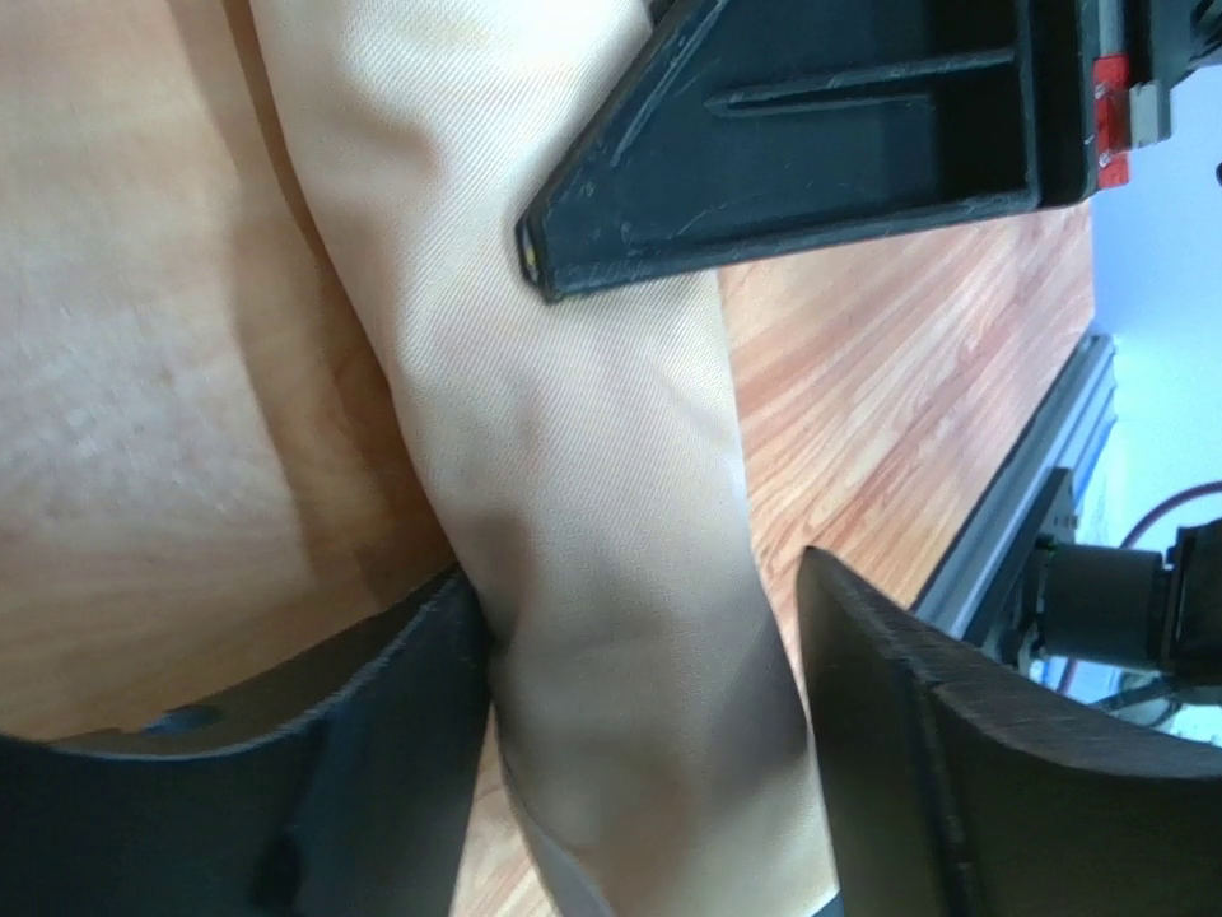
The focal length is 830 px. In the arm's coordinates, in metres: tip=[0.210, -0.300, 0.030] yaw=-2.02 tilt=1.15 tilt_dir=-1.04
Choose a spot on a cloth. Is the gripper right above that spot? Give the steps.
Cloth: at (564, 399)
Spot straight below the gripper: (648, 571)
Offset right in the image ≈ -0.030 m
Offset up in the image ≈ 0.029 m
Image right, in the arm's axes = (cos(yaw), sin(yaw)) = (cos(-2.02), sin(-2.02)) = (-0.434, -0.901)
Image up, in the arm's axes = (-sin(yaw), cos(yaw)) = (0.901, -0.434)
Move = offset right · image right + offset up · image up = -0.030 · (-0.434, -0.901) + 0.029 · (0.901, -0.434) = (0.039, 0.014) m
Goal = tip + move = (0.210, -0.300) + (0.039, 0.014) = (0.249, -0.286) m
Length of the move = √(0.039² + 0.014²) = 0.041 m
Lined up (within 0.02 m)? 0.041 ≥ 0.02, so no
